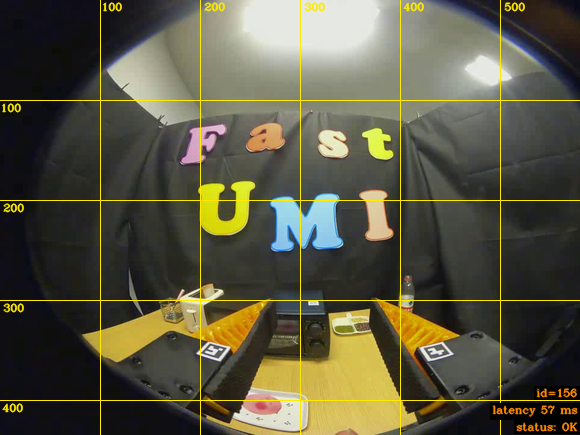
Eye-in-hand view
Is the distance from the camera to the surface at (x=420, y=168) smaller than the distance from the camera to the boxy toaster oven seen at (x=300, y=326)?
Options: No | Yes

No

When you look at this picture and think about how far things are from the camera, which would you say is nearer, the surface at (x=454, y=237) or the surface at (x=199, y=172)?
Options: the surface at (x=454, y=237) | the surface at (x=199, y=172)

the surface at (x=454, y=237)

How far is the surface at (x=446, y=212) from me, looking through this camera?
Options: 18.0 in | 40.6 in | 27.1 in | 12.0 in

27.1 in

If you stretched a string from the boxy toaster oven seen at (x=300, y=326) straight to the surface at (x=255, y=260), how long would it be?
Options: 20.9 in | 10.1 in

20.9 in

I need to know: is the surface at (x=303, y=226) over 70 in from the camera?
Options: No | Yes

No

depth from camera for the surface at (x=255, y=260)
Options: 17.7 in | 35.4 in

35.4 in

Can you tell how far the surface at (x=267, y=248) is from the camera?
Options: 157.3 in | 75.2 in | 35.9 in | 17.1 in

35.9 in

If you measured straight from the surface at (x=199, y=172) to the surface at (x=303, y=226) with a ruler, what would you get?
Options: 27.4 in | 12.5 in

27.4 in

